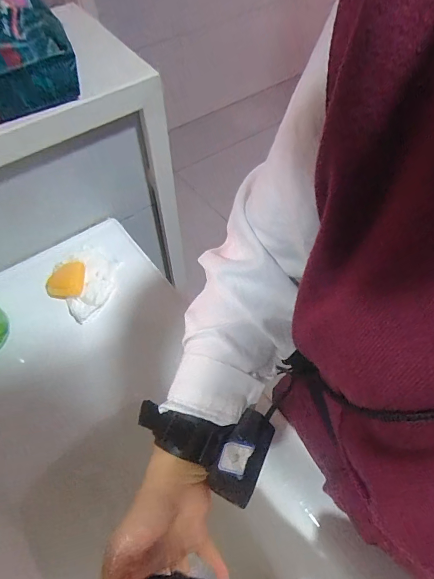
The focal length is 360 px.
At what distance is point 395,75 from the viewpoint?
15.7cm

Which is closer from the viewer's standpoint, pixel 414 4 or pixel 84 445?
pixel 414 4

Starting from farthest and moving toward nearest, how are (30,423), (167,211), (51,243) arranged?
(167,211) → (51,243) → (30,423)

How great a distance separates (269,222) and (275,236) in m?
0.011

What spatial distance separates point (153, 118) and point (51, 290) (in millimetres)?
260

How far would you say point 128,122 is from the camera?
1.574 feet

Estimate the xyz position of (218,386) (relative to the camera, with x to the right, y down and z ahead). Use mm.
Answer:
(1, 79, 285)

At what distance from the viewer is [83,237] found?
0.555 m

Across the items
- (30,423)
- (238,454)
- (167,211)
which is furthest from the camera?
(167,211)

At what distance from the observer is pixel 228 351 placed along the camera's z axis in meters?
0.292

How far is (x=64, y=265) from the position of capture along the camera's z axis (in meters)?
0.500

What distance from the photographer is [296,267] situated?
278 mm

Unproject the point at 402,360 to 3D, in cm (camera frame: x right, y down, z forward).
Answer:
(8.9, 3.5, 17.1)

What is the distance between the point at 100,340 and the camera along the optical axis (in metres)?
0.486

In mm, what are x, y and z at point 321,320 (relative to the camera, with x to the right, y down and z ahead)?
(63, 20, 219)

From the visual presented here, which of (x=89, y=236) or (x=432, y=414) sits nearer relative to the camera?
(x=432, y=414)

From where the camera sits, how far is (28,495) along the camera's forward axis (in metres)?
0.422

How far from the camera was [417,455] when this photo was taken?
17.3 cm

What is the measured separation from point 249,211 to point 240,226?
17 millimetres

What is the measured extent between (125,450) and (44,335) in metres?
0.191

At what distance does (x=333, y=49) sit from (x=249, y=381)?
0.726 ft

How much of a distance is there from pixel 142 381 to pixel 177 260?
0.924 feet
